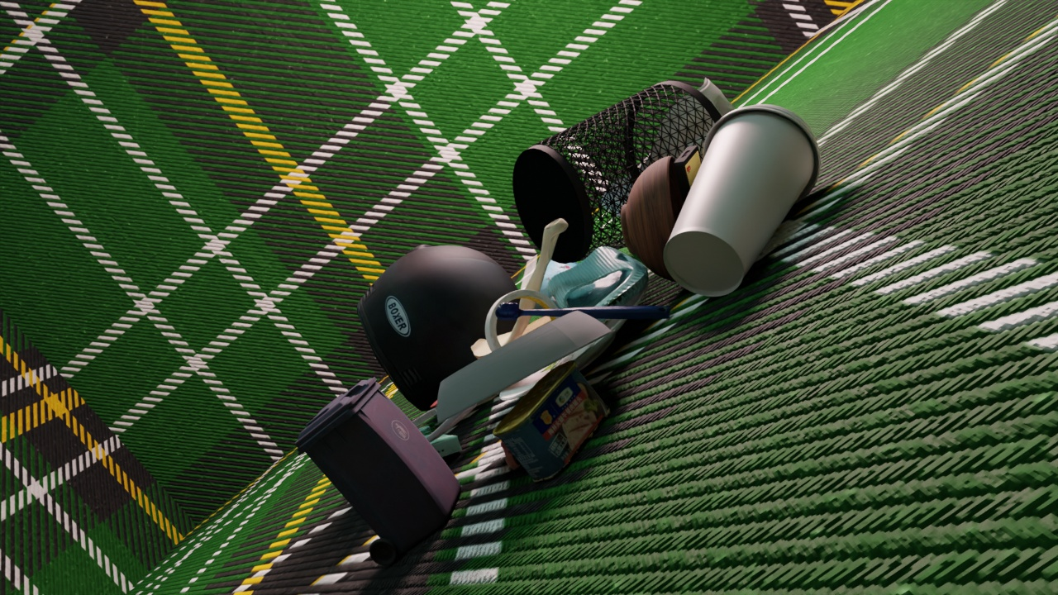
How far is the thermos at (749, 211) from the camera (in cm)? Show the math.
Opposite edges: (796, 114), (673, 279)
Actual size across the line of sight ~ 21.9 cm
Size in the image = sqrt((796 - 673)**2 + (279 - 114)**2) = 206 px
Focal length ~ 760 px
Depth = focal length * actual size / size in the image = 760 * 21.9 / 206 = 80.8 cm
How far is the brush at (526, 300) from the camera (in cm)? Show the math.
Opposite edges: (564, 219), (479, 357)
Actual size across the line of sight ~ 20.3 cm
Size in the image = sqrt((564 - 479)**2 + (357 - 219)**2) = 162 px
Depth = focal length * actual size / size in the image = 760 * 20.3 / 162 = 95.2 cm
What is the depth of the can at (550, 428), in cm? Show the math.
Opposite edges: (590, 384), (509, 466)
Actual size across the line of sight ~ 10.2 cm
Size in the image = sqrt((590 - 509)**2 + (466 - 384)**2) = 115 px
Depth = focal length * actual size / size in the image = 760 * 10.2 / 115 = 67.4 cm
